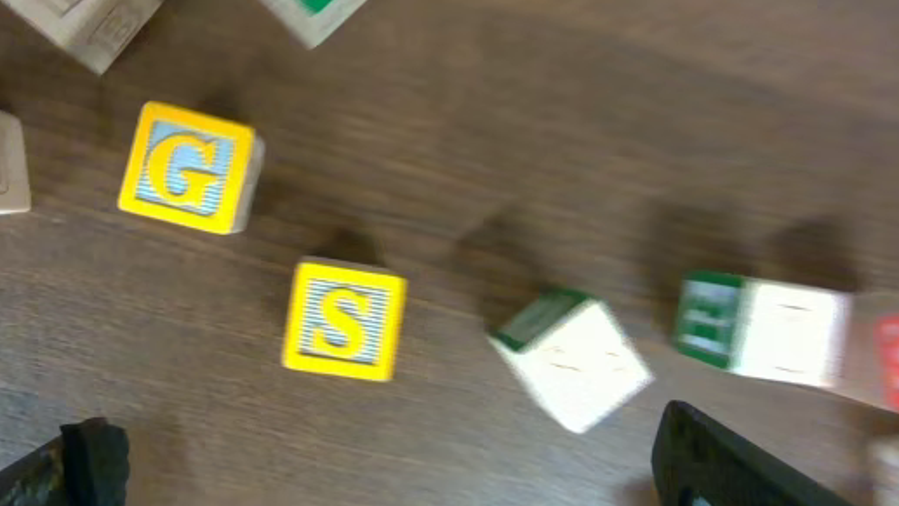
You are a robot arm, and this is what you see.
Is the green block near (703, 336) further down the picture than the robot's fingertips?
No.
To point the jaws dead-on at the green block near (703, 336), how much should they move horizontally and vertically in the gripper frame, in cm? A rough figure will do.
Move the gripper 11 cm right and 4 cm down.
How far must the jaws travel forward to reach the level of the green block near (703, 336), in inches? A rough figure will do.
The green block near (703, 336): 3 in.
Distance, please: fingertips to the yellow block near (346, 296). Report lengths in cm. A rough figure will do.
7 cm.
